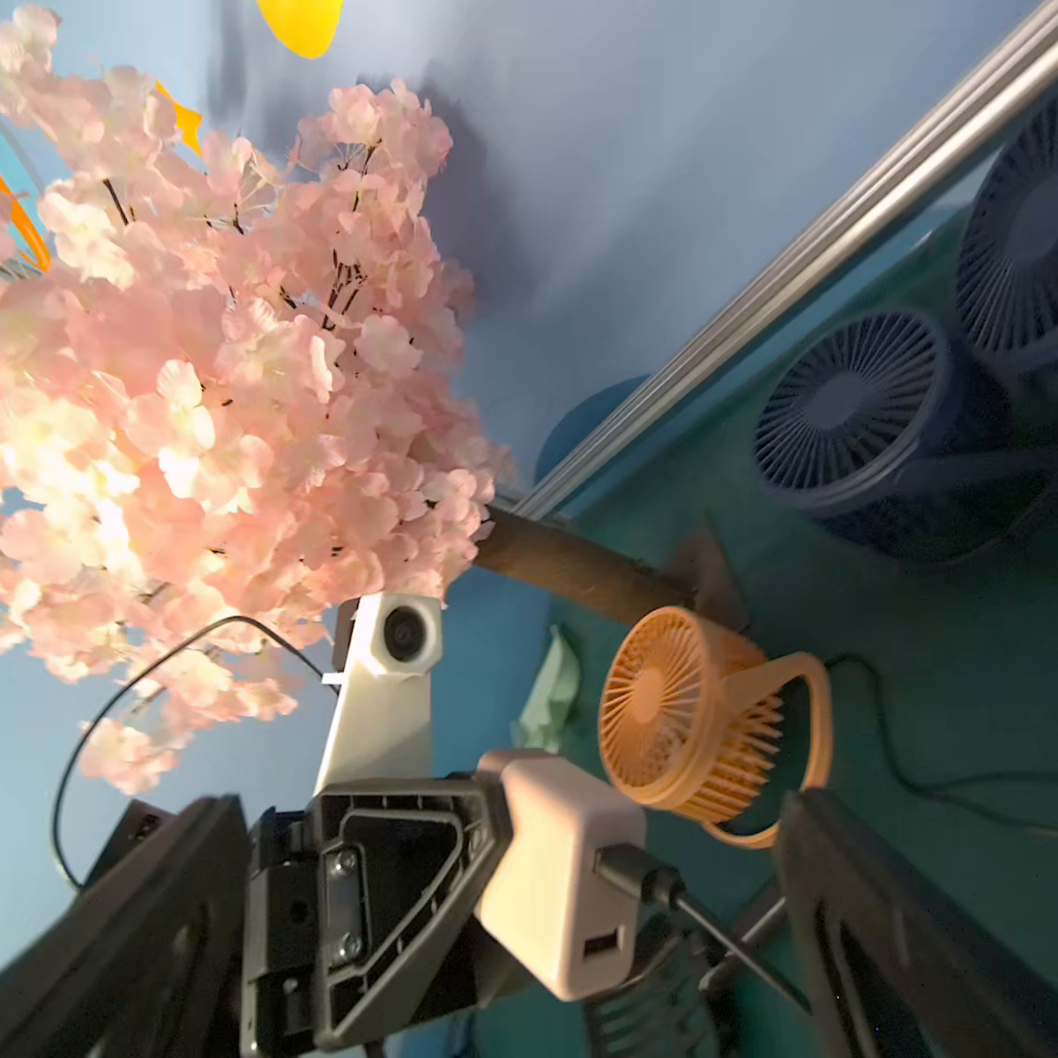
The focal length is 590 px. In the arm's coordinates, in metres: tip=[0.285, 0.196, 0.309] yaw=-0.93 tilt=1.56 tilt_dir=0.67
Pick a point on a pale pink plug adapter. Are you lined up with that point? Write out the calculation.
Pale pink plug adapter: pixel (550, 909)
Where the gripper would land, going straight down: right of the picture
Error right in the picture: about -0.044 m
Error up in the picture: about 0.021 m
Picture right, in the arm's axes = (cos(yaw), sin(yaw)) = (cos(-0.93), sin(-0.93)) = (0.598, -0.802)
Picture up, in the arm's axes = (-sin(yaw), cos(yaw)) = (0.802, 0.598)
Move = error right * picture right + error up * picture up = -0.044 * (0.598, -0.802) + 0.021 * (0.802, 0.598) = (-0.009, 0.048) m
Target = tip + move = (0.285, 0.196) + (-0.009, 0.048) = (0.276, 0.244) m
Length of the move = sqrt((-0.009)^2 + 0.048^2) = 0.049 m
Lined up (within 0.02 m)? 0.049 >= 0.02, so no
